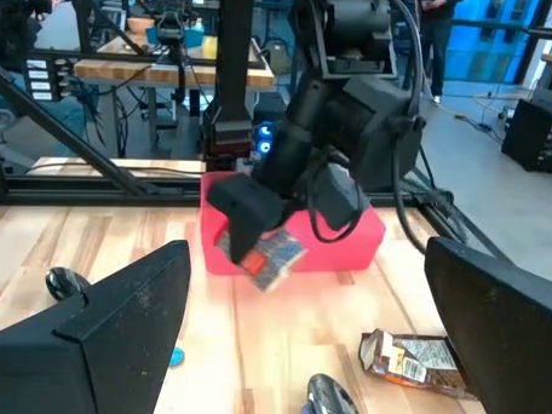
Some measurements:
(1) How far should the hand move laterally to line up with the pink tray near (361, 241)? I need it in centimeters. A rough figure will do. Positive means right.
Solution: 10
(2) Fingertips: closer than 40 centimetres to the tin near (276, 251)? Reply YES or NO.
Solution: YES
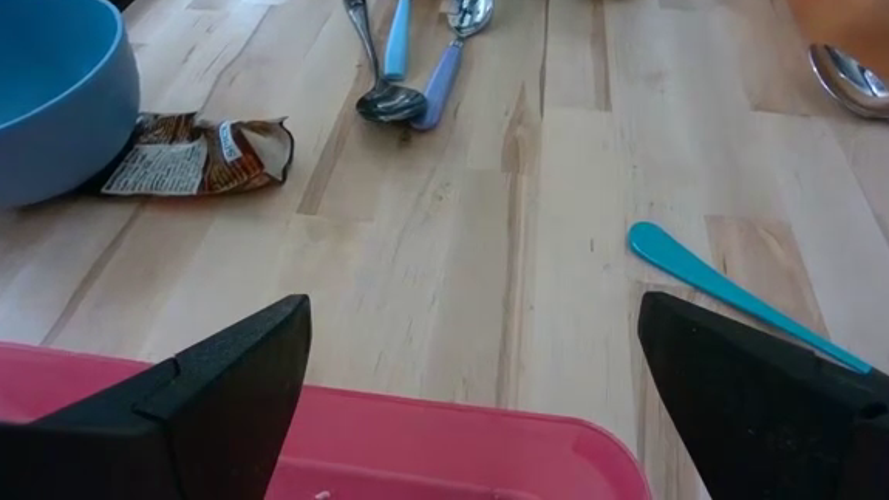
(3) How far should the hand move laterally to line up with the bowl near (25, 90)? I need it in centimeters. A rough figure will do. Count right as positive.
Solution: -28
